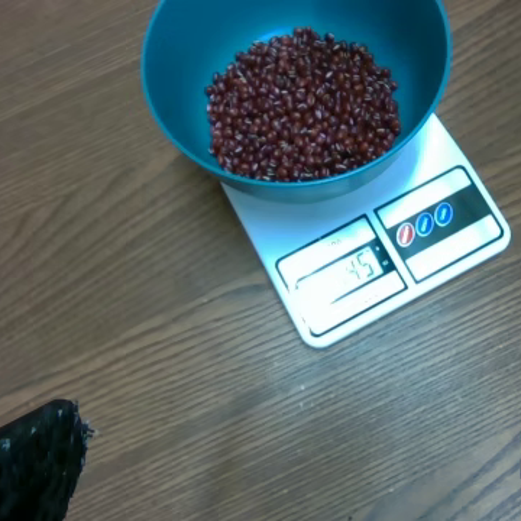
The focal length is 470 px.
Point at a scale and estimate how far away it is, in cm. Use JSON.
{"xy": [358, 251], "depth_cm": 30.4}
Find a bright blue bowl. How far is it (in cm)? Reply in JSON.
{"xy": [203, 29], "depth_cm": 29.4}
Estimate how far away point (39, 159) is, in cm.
36.3
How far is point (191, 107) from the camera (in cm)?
29.5
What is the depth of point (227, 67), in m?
0.317
